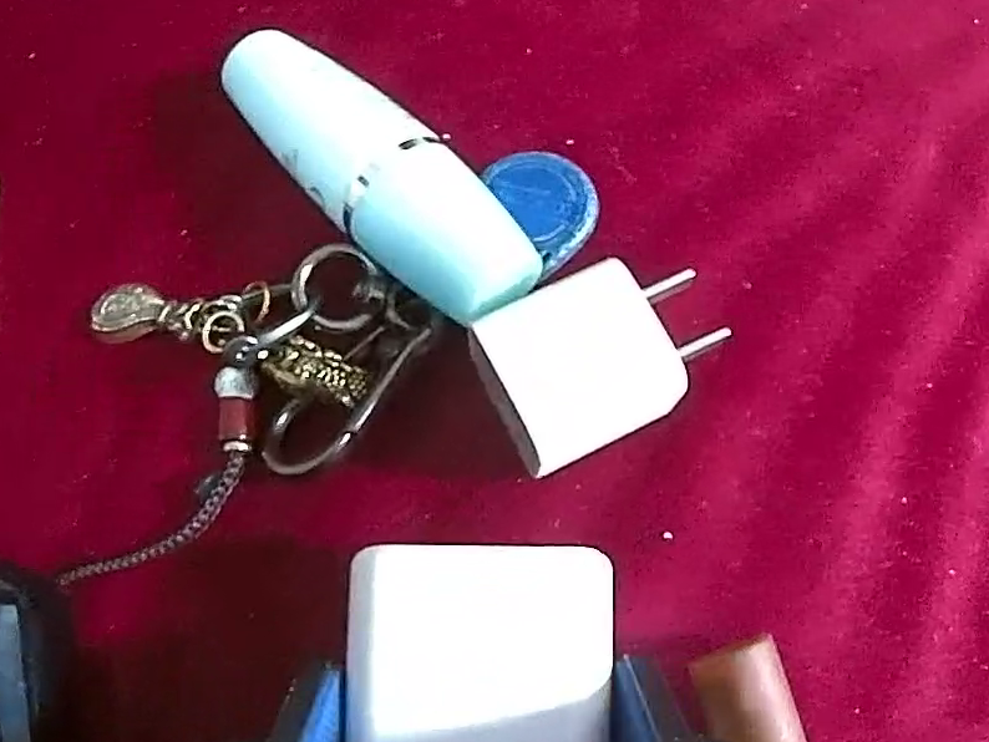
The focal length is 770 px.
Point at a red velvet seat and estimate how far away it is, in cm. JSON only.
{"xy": [929, 176], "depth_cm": 15.8}
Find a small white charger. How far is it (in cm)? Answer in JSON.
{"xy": [574, 375], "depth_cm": 12.3}
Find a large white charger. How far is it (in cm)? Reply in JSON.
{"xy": [477, 675], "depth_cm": 10.8}
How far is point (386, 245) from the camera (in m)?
0.14
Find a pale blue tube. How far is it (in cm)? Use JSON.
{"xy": [369, 183], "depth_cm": 13.2}
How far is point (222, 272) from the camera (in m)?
0.15
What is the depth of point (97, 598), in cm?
13.7
